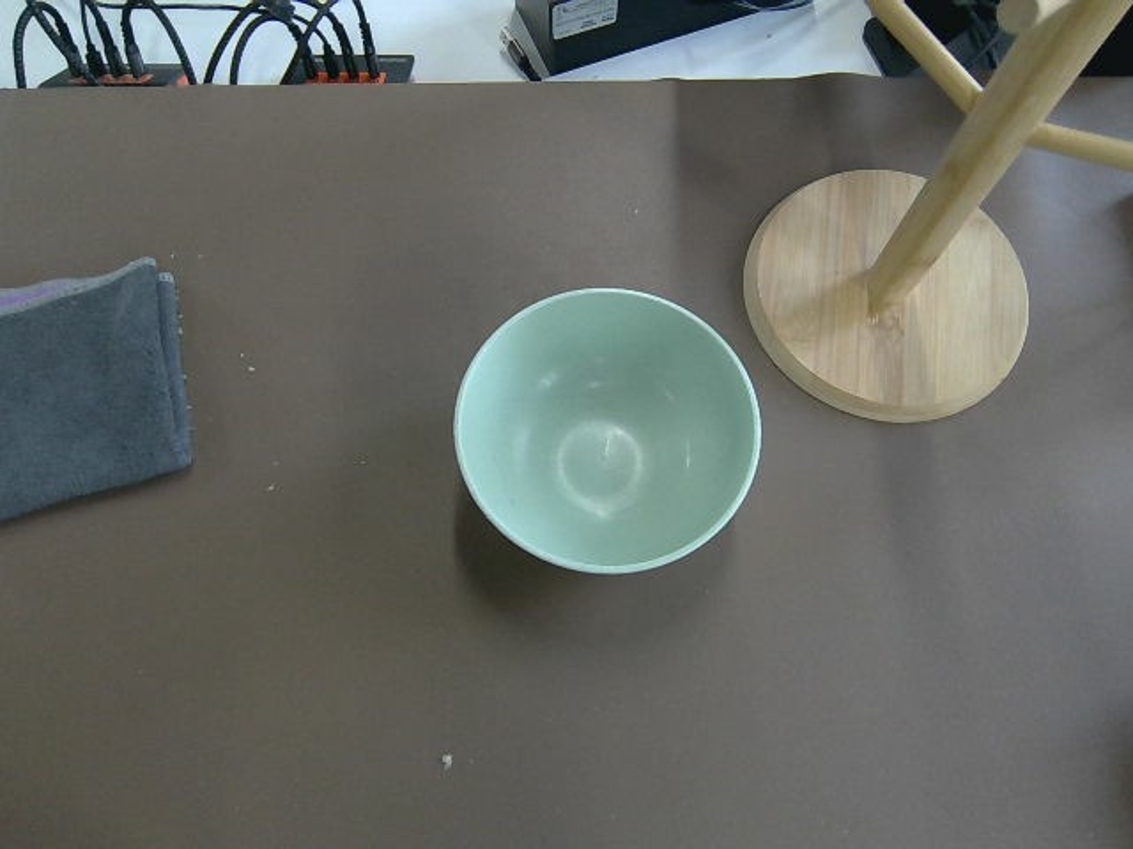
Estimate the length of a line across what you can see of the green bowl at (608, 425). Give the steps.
True size ~ 13.3 cm
Edge pixels: (455, 430), (760, 430)
Size in the image = 760 - 455 = 305 px
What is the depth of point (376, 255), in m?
0.456
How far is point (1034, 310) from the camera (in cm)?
44.2
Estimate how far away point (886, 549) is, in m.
0.396
